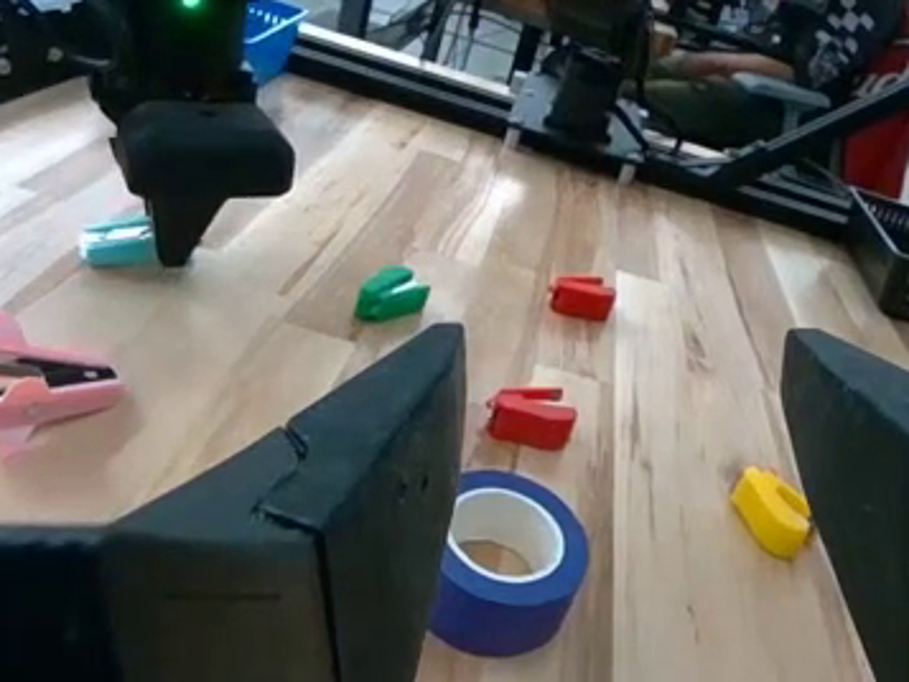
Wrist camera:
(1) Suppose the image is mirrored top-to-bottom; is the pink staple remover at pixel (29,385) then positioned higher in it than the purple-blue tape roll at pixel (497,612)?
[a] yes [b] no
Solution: b
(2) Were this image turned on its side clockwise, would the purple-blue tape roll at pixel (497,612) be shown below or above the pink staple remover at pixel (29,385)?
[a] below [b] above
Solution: a
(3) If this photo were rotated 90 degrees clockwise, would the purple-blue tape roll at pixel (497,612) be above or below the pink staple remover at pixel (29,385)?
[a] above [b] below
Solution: b
